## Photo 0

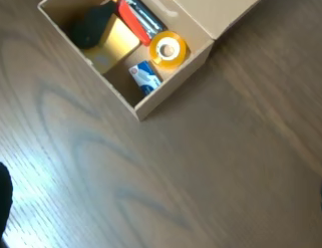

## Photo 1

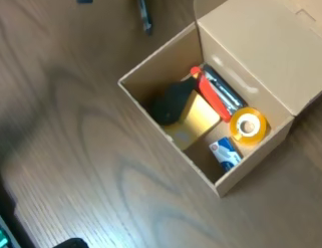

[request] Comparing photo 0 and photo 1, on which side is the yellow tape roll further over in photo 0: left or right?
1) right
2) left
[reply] 2
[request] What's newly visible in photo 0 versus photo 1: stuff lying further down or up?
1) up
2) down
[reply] 2
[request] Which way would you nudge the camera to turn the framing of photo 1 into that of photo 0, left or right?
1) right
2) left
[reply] 1
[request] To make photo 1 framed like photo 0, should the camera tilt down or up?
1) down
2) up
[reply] 1
